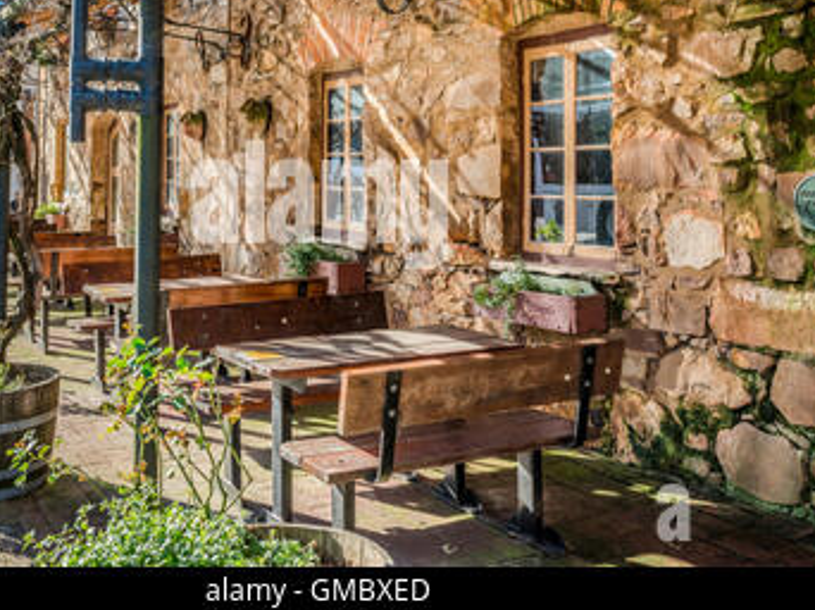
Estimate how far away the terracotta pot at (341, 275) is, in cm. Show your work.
Edge pixels: (316, 274), (366, 274)
Physical size ≈ 36.5 cm
Size in the image = 366 - 316 = 50 px
Focal length ≈ 840 px
Distance from the camera = focal length × physical size / size in the image = 840 × 36.5 / 50 = 613.2 cm
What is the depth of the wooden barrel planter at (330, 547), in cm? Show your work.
Edge pixels: (258, 536), (389, 552)
Physical size ≈ 32.2 cm
Size in the image = √((389 - 258)² + (552 - 536)²) = 132 px
Distance from the camera = focal length × physical size / size in the image = 840 × 32.2 / 132 = 204.9 cm
